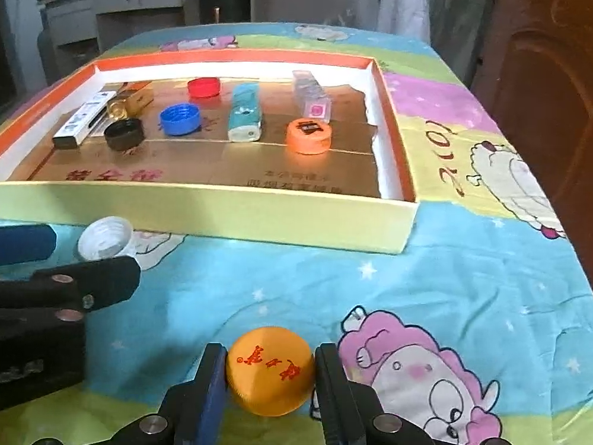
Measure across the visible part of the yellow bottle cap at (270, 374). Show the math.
Physical span ~ 3.0 cm
Endpoints: (270, 326), (270, 417)
Span in the image = 417 - 326 = 91 px
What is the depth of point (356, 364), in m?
0.138
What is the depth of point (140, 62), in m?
0.328
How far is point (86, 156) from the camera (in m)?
0.242
